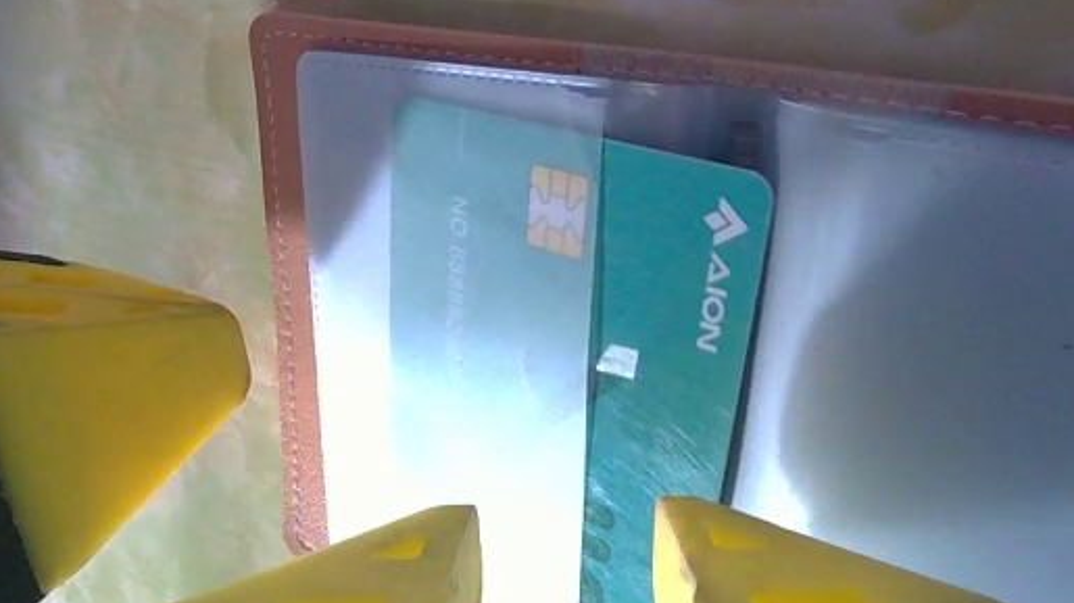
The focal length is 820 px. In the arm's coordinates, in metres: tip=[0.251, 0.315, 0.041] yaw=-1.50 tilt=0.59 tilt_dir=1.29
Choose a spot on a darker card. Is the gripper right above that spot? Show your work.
Darker card: at (672, 451)
Going straight down, the gripper lands at: (639, 467)
Error right in the picture ≈ 0.004 m
Error up in the picture ≈ 0.004 m
Picture right, in the arm's axes = (cos(yaw), sin(yaw)) = (cos(-1.50), sin(-1.50)) = (0.071, -0.997)
Picture up, in the arm's axes = (-sin(yaw), cos(yaw)) = (0.997, 0.071)
Move = error right × picture right + error up × picture up = 0.004 × (0.071, -0.997) + 0.004 × (0.997, 0.071) = (0.004, -0.004) m
New position = tip + move = (0.251, 0.315) + (0.004, -0.004) = (0.255, 0.311) m
Length of the move = √(0.004² + (-0.004)²) = 0.006 m
Lined up (within 0.02 m)? 0.006 < 0.02, so yes
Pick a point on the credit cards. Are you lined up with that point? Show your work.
Credit cards: at (682, 349)
Going straight down, the gripper lands at: (639, 467)
Error right in the picture ≈ 0.006 m
Error up in the picture ≈ 0.018 m
Picture right, in the arm's axes = (cos(yaw), sin(yaw)) = (cos(-1.50), sin(-1.50)) = (0.071, -0.997)
Picture up, in the arm's axes = (-sin(yaw), cos(yaw)) = (0.997, 0.071)
Move = error right × picture right + error up × picture up = 0.006 × (0.071, -0.997) + 0.018 × (0.997, 0.071) = (0.018, -0.005) m
New position = tip + move = (0.251, 0.315) + (0.018, -0.005) = (0.269, 0.310) m
Length of the move = √(0.018² + (-0.005)²) = 0.019 m
Lined up (within 0.02 m)? 0.019 < 0.02, so yes
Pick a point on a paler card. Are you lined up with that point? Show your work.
Paler card: at (486, 307)
Going straight down, the gripper lands at: (639, 467)
Error right in the picture ≈ -0.024 m
Error up in the picture ≈ 0.019 m
Picture right, in the arm's axes = (cos(yaw), sin(yaw)) = (cos(-1.50), sin(-1.50)) = (0.071, -0.997)
Picture up, in the arm's axes = (-sin(yaw), cos(yaw)) = (0.997, 0.071)
Move = error right × picture right + error up × picture up = -0.024 × (0.071, -0.997) + 0.019 × (0.997, 0.071) = (0.017, 0.025) m
New position = tip + move = (0.251, 0.315) + (0.017, 0.025) = (0.268, 0.340) m
Length of the move = √(0.017² + 0.025²) = 0.030 m
Lined up (within 0.02 m)? 0.030 ≥ 0.02, so no
